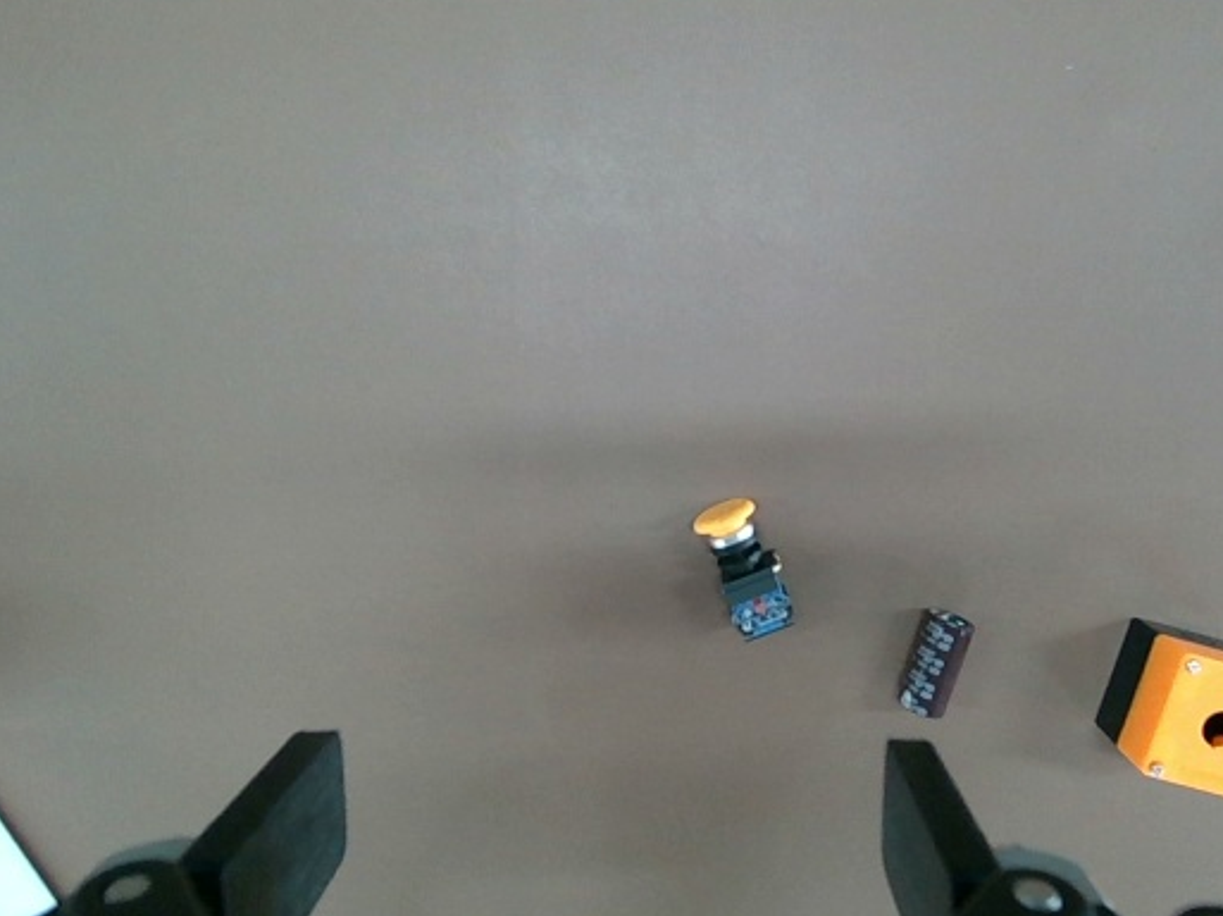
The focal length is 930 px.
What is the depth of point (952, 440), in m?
0.566
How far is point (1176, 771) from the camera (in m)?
0.530
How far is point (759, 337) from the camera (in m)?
0.557
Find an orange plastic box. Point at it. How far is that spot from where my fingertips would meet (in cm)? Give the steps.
Where the fingertips would meet: at (622, 761), depth: about 16.4 cm
Orange plastic box: at (1202, 714), depth: about 52.6 cm
Forward = object depth - fingertip depth = 52.6 - 16.4 = 36.2 cm
Right of the fingertips: about 31.0 cm
Down from the fingertips: about 10.6 cm
Total distance = sqrt(forward^2 + right^2 + down^2) = sqrt(36.2^2 + 31.0^2 + 10.6^2) = 48.8 cm
